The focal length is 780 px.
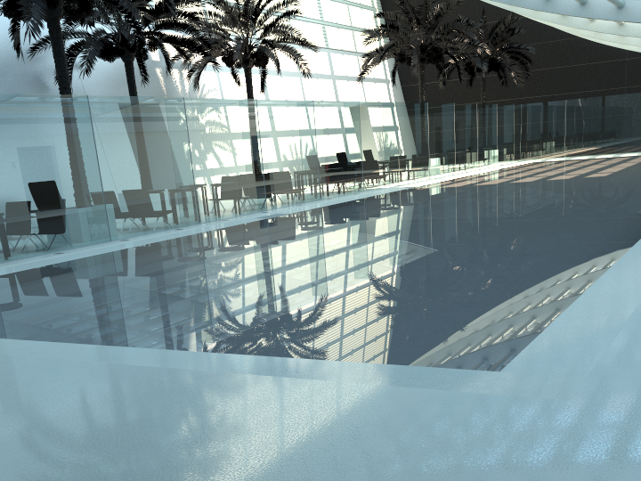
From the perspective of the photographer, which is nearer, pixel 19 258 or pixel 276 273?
pixel 276 273

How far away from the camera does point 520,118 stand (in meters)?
40.9

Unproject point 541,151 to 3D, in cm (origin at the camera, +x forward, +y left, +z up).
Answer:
(4061, -1099, 425)

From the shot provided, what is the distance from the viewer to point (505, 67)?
38.6m

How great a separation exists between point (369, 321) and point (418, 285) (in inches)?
65.9

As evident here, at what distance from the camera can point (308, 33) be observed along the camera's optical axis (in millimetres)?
37259

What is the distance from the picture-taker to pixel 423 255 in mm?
10472

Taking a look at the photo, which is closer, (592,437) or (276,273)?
(592,437)

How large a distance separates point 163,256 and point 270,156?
330 inches

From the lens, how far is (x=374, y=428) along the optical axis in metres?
3.92

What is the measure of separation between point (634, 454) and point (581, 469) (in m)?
0.30

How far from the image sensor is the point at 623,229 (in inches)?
452

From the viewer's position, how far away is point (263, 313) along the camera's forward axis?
743 cm

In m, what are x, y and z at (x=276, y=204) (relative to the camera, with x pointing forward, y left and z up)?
(20.78, 1.14, 0.89)

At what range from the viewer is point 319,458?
11.7 feet

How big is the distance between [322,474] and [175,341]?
3.37 metres

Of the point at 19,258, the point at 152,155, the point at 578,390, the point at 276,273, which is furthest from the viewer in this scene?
the point at 152,155

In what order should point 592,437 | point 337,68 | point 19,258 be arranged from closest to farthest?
point 592,437, point 19,258, point 337,68

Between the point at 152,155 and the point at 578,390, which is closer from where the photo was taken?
the point at 578,390

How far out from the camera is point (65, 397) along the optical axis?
16.1 ft

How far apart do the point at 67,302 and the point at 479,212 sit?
9.21m

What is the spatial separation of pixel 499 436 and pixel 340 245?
8660mm

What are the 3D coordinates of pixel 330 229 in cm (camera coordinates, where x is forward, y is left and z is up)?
(1486, -19, 19)
